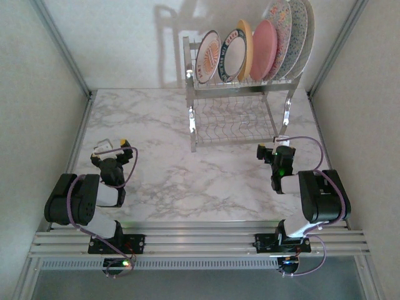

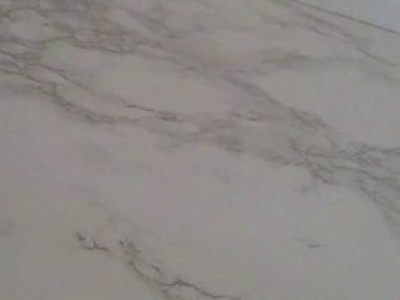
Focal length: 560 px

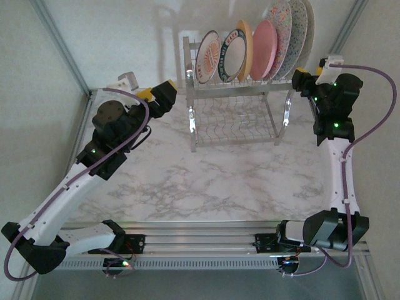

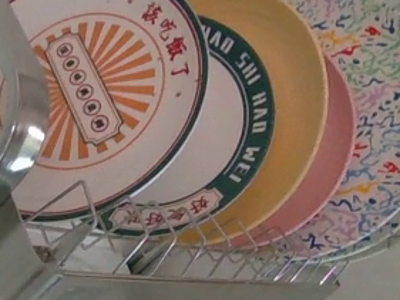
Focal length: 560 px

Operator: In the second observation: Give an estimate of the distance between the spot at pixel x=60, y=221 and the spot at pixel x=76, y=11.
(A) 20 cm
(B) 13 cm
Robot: A
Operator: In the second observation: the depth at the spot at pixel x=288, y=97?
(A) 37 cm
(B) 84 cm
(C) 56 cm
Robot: A
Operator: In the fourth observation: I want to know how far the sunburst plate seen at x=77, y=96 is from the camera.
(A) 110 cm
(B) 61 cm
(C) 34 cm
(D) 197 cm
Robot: C
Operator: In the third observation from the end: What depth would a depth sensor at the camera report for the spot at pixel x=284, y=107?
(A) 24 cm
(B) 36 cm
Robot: B
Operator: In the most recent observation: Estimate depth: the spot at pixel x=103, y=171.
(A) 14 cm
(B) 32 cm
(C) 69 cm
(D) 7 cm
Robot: B
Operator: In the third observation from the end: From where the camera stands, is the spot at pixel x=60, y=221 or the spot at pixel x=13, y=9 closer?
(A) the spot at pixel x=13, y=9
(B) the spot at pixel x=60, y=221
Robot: B
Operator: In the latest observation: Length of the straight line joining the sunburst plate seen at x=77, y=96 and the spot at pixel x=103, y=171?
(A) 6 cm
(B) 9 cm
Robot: A
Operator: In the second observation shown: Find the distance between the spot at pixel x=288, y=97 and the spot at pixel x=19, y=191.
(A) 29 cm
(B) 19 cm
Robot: B
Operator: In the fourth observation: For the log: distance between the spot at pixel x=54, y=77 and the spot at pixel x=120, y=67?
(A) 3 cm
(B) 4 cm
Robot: B
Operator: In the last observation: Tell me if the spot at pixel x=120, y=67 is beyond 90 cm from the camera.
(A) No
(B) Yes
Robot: A
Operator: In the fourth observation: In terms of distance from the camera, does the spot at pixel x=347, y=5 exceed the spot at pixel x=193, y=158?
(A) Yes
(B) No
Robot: A
